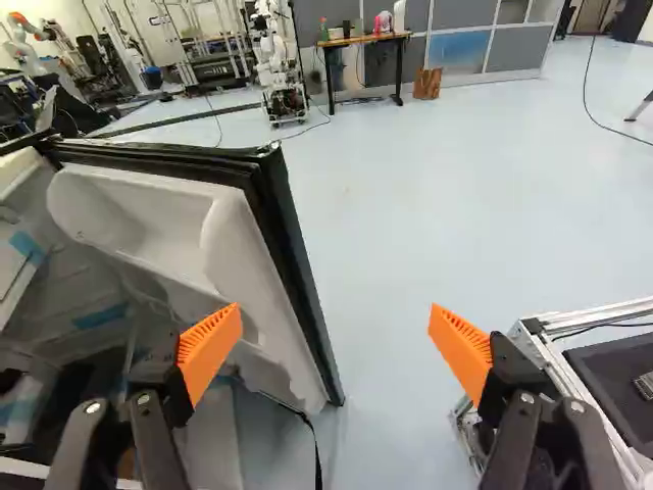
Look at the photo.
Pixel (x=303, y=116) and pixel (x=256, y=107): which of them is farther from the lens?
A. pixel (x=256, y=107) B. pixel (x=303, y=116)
A. pixel (x=256, y=107)
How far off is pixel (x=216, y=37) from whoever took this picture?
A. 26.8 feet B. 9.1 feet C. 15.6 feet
C. 15.6 feet
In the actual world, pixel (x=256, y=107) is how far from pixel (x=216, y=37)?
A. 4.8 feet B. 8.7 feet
B. 8.7 feet
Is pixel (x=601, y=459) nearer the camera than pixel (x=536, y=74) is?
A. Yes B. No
A. Yes
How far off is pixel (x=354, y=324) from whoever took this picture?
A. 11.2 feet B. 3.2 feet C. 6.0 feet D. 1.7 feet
B. 3.2 feet
